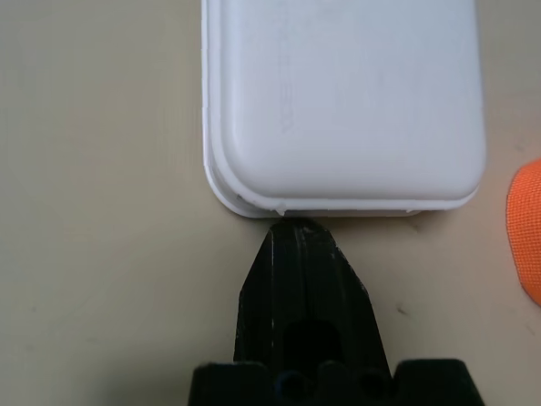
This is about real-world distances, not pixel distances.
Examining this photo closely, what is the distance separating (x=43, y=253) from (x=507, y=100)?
0.190 metres

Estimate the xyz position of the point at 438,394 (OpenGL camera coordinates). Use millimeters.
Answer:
(29, -33, -61)

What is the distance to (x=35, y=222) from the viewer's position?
0.353ft

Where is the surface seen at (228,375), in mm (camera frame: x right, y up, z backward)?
(-7, -30, -60)

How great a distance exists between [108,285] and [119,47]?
84 mm

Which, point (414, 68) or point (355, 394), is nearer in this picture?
point (355, 394)

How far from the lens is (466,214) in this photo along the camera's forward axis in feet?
0.469

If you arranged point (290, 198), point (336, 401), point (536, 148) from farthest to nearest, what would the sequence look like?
point (536, 148)
point (290, 198)
point (336, 401)

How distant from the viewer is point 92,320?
10.4cm

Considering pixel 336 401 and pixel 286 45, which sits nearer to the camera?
pixel 336 401

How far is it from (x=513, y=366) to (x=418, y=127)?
10.1 centimetres

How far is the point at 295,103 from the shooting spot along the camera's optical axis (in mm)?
104

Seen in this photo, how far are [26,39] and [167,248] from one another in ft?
0.290

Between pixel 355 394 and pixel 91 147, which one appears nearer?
pixel 355 394

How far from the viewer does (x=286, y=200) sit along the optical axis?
0.101 m

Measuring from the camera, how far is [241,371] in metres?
0.061

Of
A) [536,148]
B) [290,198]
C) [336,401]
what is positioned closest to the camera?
[336,401]

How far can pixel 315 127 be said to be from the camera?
0.341 ft

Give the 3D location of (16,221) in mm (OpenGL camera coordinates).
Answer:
(-78, -6, -107)

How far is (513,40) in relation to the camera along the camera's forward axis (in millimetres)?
164

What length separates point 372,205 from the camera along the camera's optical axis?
0.358ft

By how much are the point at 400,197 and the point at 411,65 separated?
43 millimetres

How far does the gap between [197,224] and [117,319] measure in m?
0.037
